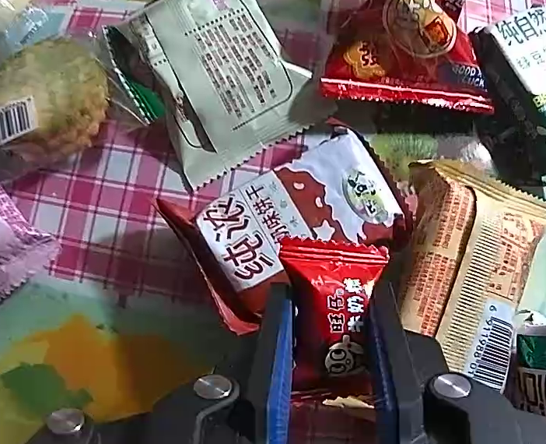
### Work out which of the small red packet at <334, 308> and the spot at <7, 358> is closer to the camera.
small red packet at <334, 308>

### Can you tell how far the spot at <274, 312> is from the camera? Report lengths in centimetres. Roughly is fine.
11

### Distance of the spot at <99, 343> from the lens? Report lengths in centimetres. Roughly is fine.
17

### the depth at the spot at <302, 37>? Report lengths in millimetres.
200

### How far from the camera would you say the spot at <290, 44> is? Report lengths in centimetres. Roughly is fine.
20

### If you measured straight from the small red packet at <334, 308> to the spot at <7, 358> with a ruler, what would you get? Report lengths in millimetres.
139

